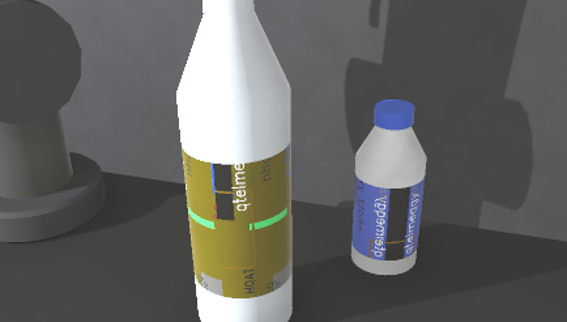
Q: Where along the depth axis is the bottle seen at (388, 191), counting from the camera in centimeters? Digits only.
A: 53.4
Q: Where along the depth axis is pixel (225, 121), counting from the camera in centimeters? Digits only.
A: 41.7
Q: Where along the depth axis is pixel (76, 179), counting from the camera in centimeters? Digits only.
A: 65.9
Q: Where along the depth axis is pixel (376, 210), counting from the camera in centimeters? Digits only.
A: 54.5
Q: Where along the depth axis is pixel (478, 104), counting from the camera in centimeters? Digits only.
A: 85.2
